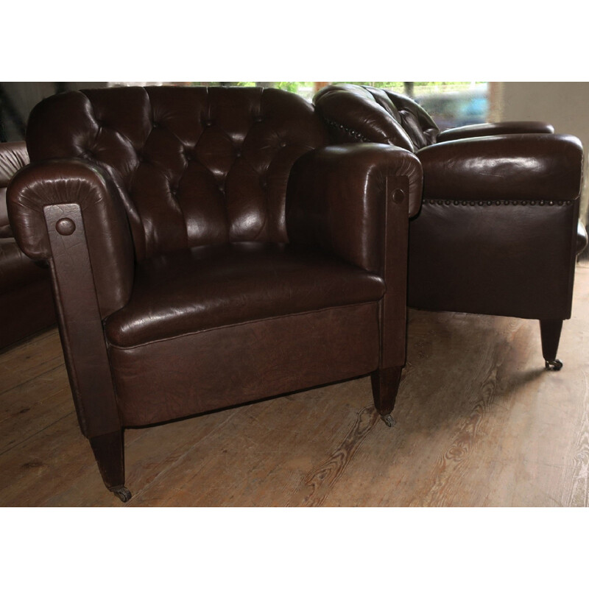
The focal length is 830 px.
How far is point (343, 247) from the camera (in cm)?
177.3
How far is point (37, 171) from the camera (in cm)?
149.4
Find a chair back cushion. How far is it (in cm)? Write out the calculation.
Location: (185, 157)
Endpoints: (26, 132), (287, 172)
Apparent size = sqrt((287 - 26)^2 + (172 - 132)^2) = 264 px
Real size: about 63.8 cm
Depth = focal length * real size / apparent size = 830 * 63.8 / 264 = 200.6 cm
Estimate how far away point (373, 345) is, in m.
1.787
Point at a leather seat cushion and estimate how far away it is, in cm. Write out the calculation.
Location: (233, 288)
Endpoints: (107, 319), (377, 275)
Apparent size = sqrt((377 - 107)^2 + (319 - 275)^2) = 274 px
Real size: about 54.6 cm
Depth = focal length * real size / apparent size = 830 * 54.6 / 274 = 165.4 cm
